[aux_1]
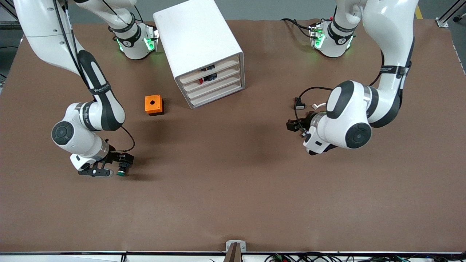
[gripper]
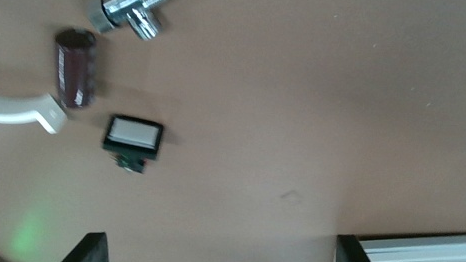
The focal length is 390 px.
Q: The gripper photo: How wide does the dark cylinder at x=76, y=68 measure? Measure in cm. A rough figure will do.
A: approx. 3 cm
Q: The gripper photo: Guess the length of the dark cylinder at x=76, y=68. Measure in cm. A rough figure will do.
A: approx. 6 cm
